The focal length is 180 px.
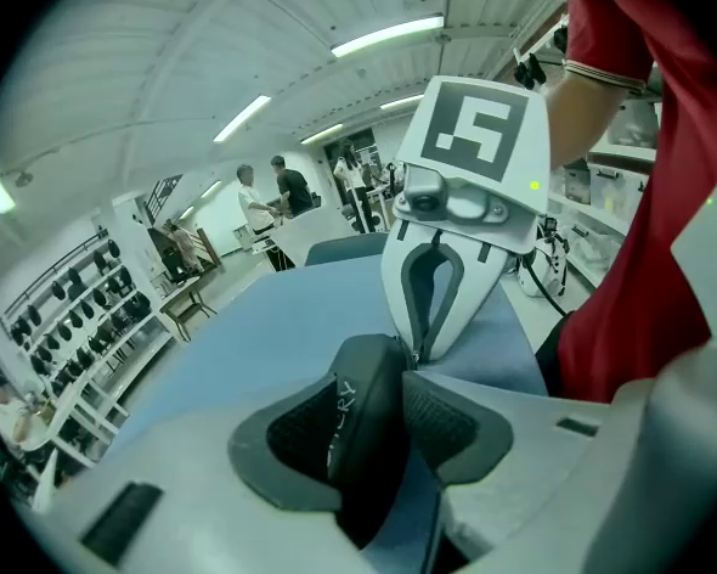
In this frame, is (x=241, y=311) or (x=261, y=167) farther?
(x=261, y=167)

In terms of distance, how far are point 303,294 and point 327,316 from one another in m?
0.11

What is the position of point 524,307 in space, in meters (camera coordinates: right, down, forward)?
(1.269, 0.160, 1.104)

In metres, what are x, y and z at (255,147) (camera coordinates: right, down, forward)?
(-2.685, -3.565, 3.719)

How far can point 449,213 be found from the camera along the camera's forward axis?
0.394 feet

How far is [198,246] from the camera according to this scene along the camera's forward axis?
4.68 m

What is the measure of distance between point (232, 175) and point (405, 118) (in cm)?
522.1

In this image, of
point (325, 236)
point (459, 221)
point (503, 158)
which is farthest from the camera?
point (325, 236)

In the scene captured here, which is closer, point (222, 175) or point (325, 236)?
point (325, 236)

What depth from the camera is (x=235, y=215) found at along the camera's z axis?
4.77 metres

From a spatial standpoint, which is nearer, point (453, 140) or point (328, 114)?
point (453, 140)

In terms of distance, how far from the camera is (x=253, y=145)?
349.9cm

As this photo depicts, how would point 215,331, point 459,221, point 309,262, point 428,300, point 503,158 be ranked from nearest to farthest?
1. point 503,158
2. point 459,221
3. point 428,300
4. point 215,331
5. point 309,262

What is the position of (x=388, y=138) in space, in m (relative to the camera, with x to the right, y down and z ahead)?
(0.859, -4.532, 4.609)

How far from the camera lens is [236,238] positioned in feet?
17.00

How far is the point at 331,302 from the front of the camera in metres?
0.32

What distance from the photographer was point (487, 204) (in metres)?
0.10

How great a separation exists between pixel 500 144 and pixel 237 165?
19.718ft

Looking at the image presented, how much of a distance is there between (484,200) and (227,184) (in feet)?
20.73

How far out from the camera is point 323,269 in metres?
0.44

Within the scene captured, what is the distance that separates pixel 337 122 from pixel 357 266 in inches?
211.27

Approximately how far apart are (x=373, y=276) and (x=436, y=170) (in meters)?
0.24

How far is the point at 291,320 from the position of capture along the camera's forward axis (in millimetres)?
314
